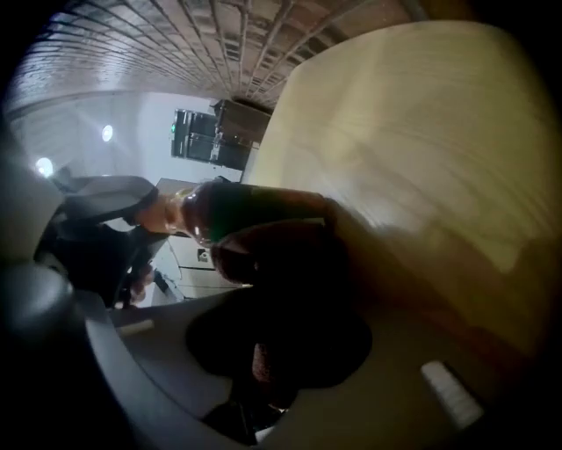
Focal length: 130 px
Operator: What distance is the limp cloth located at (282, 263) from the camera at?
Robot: 10.0 centimetres, roughly.
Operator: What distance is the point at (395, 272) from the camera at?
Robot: 6.7 centimetres, roughly.
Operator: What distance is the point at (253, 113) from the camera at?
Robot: 140.2 centimetres, roughly.
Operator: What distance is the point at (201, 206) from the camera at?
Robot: 10.7 centimetres, roughly.
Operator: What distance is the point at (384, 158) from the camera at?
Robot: 7.9 centimetres, roughly.
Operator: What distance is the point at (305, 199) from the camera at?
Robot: 12.7 centimetres, roughly.
